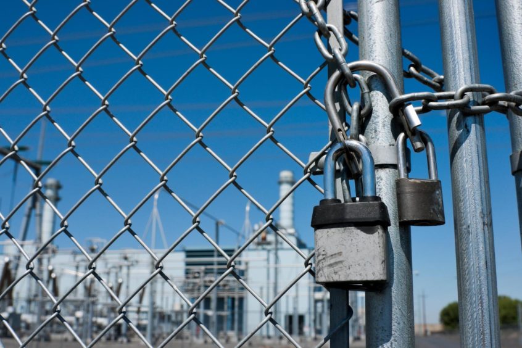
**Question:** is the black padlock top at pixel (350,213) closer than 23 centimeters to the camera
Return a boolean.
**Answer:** False

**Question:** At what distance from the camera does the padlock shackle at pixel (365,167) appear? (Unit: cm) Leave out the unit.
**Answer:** 49.7

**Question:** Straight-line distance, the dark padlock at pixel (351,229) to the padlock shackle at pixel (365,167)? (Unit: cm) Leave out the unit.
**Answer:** 4.3

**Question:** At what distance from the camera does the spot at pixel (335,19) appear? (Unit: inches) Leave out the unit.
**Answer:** 22.6

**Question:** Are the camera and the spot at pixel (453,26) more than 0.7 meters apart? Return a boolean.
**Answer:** False

